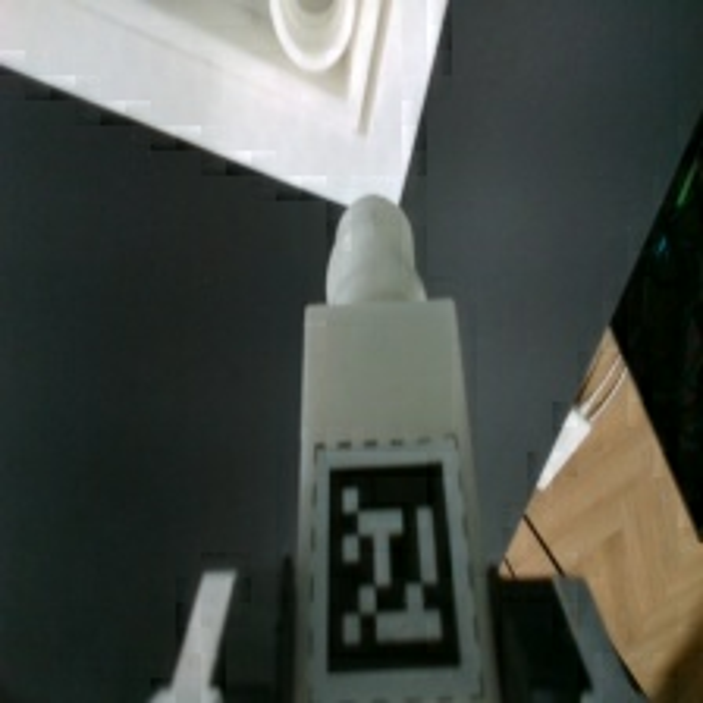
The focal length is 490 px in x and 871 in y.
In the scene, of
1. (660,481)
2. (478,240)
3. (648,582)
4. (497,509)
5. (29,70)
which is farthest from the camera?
(648,582)

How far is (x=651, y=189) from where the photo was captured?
263 millimetres

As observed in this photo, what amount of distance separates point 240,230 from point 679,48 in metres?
0.218

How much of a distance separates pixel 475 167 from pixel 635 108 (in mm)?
79

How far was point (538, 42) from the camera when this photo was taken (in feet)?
0.751

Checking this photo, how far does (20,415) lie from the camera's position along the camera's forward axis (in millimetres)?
279

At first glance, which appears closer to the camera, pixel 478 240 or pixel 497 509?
pixel 478 240

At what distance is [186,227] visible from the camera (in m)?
0.246

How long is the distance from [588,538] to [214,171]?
5.441ft

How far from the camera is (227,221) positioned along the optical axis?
0.247 metres

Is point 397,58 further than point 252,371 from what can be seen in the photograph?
No

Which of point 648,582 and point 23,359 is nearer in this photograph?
point 23,359

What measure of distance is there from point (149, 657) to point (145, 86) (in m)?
0.269

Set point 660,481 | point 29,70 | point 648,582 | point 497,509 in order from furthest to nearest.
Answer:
1. point 648,582
2. point 660,481
3. point 497,509
4. point 29,70

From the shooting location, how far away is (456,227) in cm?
26.0

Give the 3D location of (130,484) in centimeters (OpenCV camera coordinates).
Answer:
(-13.9, 4.8, 30.6)

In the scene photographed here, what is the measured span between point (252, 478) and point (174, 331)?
0.076 metres

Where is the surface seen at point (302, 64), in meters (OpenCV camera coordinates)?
(-0.021, -0.062, 0.194)

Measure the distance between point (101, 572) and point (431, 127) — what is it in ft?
0.882

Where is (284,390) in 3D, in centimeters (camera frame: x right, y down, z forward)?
(-4.2, 1.5, 28.9)

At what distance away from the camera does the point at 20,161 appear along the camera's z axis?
227 millimetres

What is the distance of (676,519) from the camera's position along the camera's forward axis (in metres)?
1.621

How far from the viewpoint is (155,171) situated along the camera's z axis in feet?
0.768
